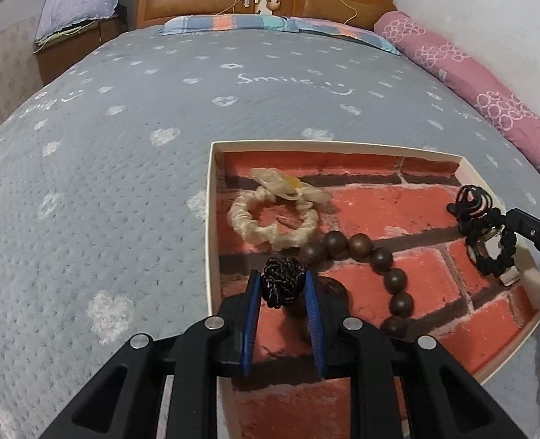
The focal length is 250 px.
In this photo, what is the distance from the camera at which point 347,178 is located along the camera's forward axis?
0.243 metres

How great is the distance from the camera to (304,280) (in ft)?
0.413

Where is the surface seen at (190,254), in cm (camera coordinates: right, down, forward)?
(-6.0, 2.6, 17.6)

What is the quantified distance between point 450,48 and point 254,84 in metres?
1.215

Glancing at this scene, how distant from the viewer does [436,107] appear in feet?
1.583

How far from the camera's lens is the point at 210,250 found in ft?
0.476

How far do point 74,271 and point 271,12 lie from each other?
5.526 feet

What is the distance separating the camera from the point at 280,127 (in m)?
0.299

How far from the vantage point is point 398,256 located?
18.6 centimetres

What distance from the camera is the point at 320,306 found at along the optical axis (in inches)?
3.30

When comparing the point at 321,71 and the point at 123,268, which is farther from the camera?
the point at 321,71

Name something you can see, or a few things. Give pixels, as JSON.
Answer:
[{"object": "brown wooden bead bracelet", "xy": [378, 258]}, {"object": "shallow tray", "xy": [213, 242]}, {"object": "black beaded bracelet", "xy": [494, 242]}, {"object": "cream scrunchie", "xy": [271, 218]}]

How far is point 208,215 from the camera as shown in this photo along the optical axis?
154 mm

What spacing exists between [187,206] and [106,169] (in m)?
0.122

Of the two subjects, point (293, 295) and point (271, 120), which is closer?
point (293, 295)

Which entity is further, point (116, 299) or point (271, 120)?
point (271, 120)

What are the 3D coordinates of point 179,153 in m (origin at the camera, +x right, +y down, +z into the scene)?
(-0.099, -0.071, 0.250)

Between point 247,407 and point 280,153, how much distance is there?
0.673 feet
